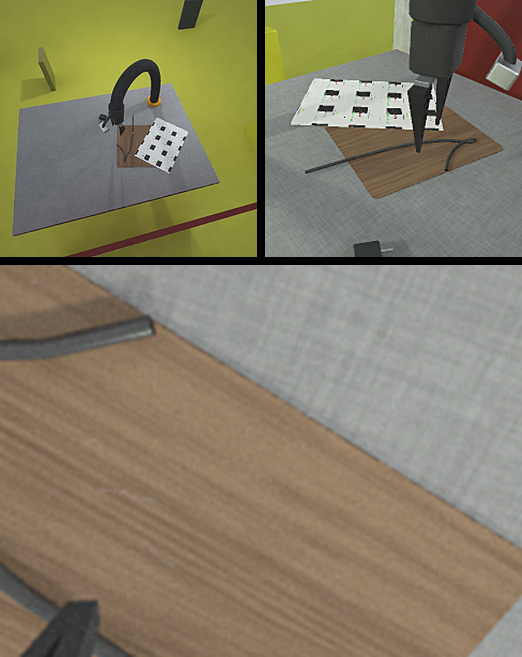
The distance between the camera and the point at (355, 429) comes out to 0.201 m.
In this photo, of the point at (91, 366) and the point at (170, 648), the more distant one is the point at (170, 648).
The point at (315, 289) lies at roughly 0.184 m from the camera.
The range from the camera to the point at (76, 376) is 0.192 m.
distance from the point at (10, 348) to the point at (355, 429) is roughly 0.090 m
